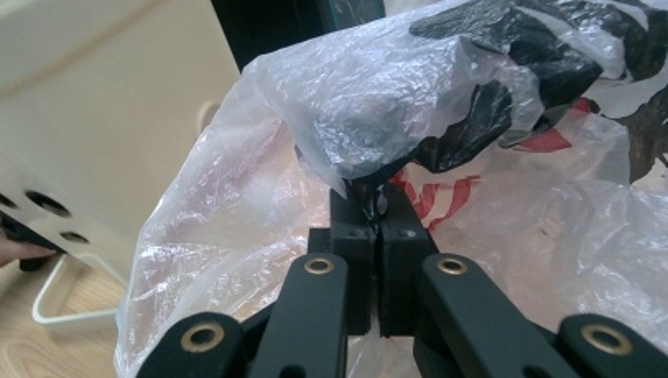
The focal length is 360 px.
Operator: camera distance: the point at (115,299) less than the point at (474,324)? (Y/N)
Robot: N
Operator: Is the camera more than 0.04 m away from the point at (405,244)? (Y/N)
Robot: Y
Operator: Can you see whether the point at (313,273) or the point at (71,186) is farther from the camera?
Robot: My answer is the point at (71,186).
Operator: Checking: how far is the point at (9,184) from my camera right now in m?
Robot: About 0.271 m.
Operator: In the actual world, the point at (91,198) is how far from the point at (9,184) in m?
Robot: About 0.059 m apart.
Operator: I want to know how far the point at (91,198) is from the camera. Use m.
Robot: Maybe 0.279 m.
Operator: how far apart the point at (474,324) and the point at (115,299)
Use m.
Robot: 0.476 m or so.
